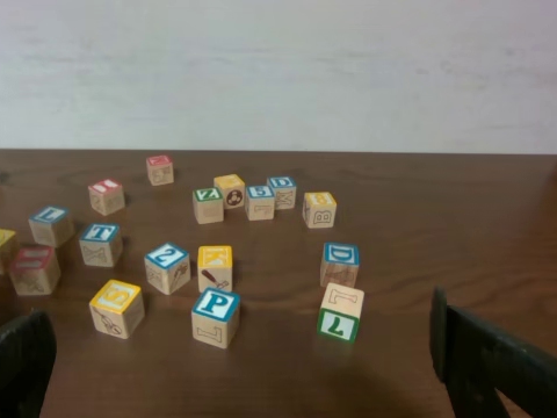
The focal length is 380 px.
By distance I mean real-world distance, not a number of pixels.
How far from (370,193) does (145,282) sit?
1.072ft

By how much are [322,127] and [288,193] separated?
20.7cm

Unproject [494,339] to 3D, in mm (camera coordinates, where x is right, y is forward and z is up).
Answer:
(43, 80, -26)

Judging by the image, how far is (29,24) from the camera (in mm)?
490

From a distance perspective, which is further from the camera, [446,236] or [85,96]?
[85,96]

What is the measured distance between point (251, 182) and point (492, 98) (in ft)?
1.384

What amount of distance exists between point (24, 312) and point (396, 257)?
36.0 centimetres

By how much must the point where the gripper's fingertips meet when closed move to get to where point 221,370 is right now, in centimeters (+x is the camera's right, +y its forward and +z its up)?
(-3.2, 18.1, -8.5)

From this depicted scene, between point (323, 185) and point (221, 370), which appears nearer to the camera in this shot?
point (221, 370)

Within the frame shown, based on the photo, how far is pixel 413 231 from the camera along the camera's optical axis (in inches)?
18.07

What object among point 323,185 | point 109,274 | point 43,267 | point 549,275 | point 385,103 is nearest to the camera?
point 43,267

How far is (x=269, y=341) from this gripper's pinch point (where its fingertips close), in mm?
219

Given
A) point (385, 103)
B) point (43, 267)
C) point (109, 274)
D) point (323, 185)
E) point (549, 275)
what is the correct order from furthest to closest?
point (385, 103) > point (323, 185) > point (549, 275) > point (109, 274) > point (43, 267)

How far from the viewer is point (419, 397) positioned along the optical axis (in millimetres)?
276

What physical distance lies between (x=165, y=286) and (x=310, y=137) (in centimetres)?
38.8

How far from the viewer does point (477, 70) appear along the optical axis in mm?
613

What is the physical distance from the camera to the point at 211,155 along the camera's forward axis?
604mm

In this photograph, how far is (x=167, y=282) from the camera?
32.3 cm

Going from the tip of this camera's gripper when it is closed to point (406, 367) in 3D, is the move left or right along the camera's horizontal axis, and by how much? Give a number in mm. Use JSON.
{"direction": "right", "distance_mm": 107}

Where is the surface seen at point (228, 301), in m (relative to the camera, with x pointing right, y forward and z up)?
(-0.040, 0.292, -0.072)

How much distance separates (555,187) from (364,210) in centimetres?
31.2

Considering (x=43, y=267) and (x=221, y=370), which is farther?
(x=43, y=267)

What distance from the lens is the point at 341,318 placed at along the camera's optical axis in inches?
11.82

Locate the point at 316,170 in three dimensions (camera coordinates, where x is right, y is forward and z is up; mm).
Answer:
(56, 583, 59)

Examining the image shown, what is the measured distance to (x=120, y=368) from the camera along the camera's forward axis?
0.266 m

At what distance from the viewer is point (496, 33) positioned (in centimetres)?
58.9

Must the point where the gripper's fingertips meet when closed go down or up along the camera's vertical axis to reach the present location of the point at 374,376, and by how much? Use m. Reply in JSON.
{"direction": "down", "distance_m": 0.089}
